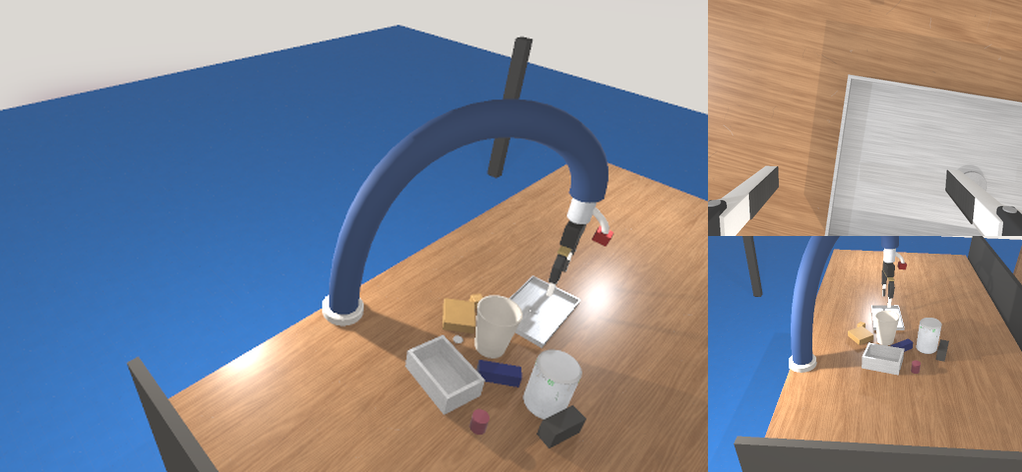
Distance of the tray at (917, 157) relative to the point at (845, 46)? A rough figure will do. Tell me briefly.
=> 91 mm
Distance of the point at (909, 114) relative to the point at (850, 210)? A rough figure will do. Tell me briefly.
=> 82 mm
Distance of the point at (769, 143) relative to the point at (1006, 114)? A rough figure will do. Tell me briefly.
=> 166 mm
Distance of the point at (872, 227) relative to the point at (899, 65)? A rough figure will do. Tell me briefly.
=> 117 mm
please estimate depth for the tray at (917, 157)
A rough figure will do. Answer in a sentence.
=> I'd say 182 mm.
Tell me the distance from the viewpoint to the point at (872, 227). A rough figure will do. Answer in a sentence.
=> I'd estimate 189 mm.
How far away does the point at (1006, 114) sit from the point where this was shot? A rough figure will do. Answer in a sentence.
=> That's 178 mm.
